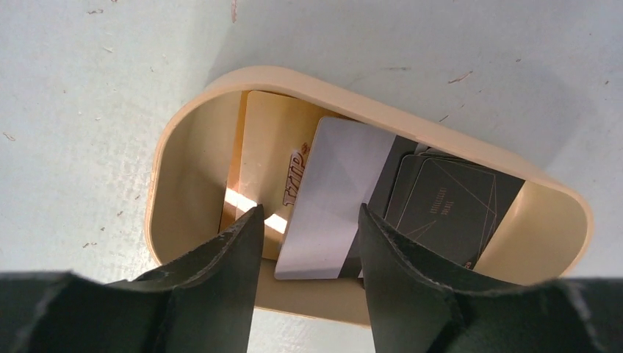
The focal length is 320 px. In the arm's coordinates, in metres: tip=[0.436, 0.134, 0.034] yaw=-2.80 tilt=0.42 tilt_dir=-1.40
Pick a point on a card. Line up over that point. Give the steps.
Card: at (351, 146)
Going straight down, the gripper lands at: (310, 212)
Offset right in the image ≈ 0.016 m
Offset up in the image ≈ 0.034 m
Image right, in the arm's axes = (cos(yaw), sin(yaw)) = (cos(-2.80), sin(-2.80)) = (-0.942, -0.335)
Image up, in the arm's axes = (-sin(yaw), cos(yaw)) = (0.335, -0.942)
Move = offset right × image right + offset up × image up = 0.016 × (-0.942, -0.335) + 0.034 × (0.335, -0.942) = (-0.004, -0.037) m
Target = tip + move = (0.436, 0.134) + (-0.004, -0.037) = (0.432, 0.097) m
Length of the move = √((-0.004)² + (-0.037)²) = 0.037 m
Lined up before the move (within 0.02 m)? 0.037 ≥ 0.02, so no
